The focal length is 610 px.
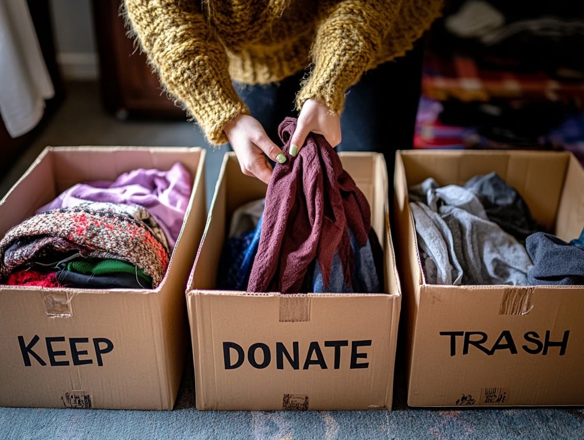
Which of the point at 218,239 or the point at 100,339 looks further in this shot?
the point at 218,239

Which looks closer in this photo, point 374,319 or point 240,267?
point 374,319

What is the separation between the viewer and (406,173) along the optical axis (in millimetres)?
1429

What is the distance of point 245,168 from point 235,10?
0.89ft

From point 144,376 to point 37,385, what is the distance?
0.20m

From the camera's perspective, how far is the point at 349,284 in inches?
44.1

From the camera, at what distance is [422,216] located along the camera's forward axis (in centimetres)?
122

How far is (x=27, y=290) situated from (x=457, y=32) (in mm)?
2164

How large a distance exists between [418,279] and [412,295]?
0.07 metres

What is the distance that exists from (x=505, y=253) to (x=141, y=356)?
73 cm

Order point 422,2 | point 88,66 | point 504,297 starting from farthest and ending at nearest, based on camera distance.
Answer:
1. point 88,66
2. point 422,2
3. point 504,297

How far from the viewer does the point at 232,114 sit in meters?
1.01

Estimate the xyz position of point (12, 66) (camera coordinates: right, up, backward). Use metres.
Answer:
(-0.74, 0.41, -1.61)

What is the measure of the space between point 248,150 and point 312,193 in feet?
0.43

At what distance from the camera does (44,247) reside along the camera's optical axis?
42.5 inches

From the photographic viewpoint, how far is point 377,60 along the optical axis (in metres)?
1.19

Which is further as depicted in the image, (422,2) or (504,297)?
(422,2)

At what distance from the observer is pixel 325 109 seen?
104 cm

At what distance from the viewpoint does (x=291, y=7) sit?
3.63 ft

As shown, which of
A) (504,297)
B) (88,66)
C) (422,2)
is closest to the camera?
(504,297)

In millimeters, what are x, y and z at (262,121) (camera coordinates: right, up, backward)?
(-64, 215, -1327)

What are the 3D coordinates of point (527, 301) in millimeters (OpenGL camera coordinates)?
(396, -136, -1020)

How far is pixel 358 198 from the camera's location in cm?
111
